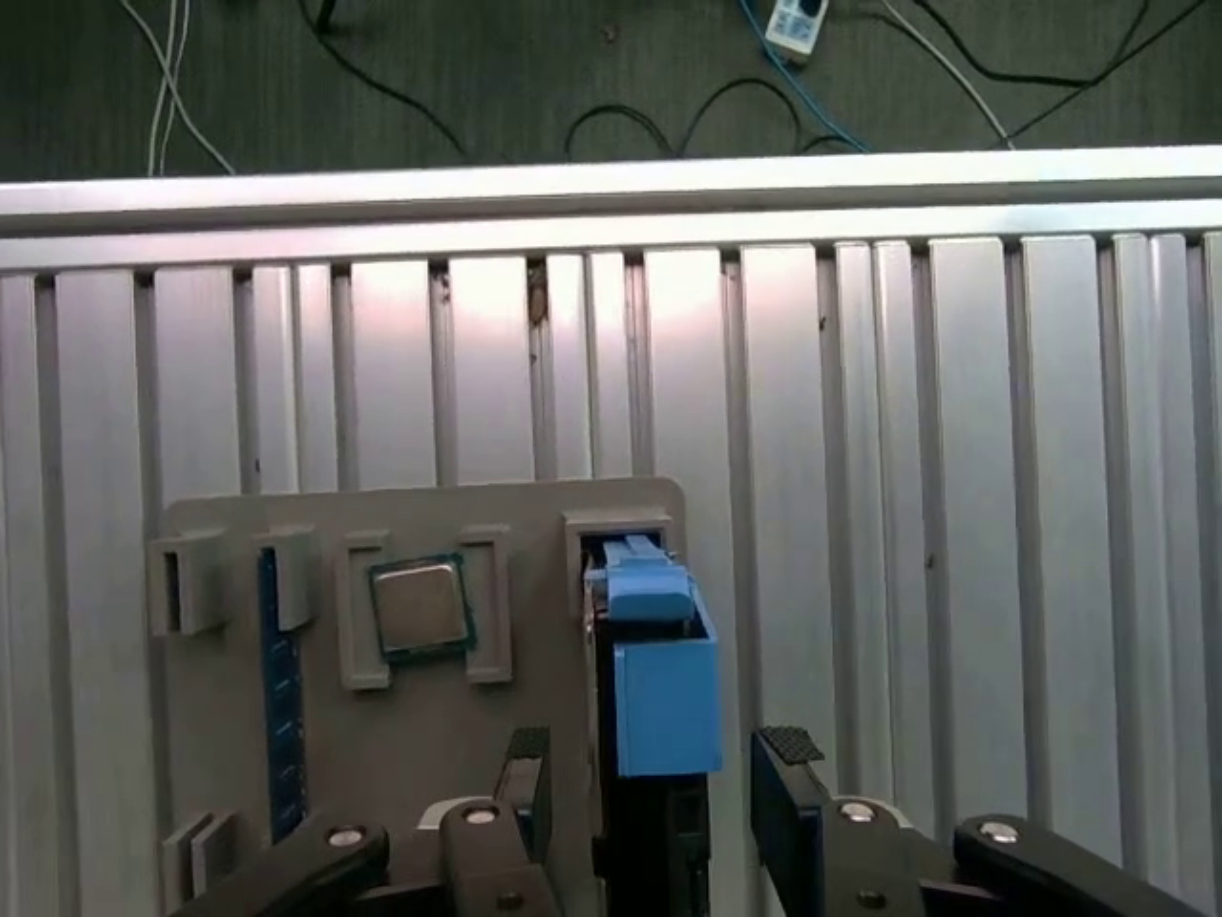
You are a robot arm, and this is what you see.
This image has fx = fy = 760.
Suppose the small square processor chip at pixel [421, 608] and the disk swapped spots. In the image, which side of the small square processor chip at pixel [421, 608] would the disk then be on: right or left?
left

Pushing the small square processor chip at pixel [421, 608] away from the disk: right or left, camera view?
left

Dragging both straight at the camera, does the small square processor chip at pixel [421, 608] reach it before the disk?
no

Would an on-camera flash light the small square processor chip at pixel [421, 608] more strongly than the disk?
no

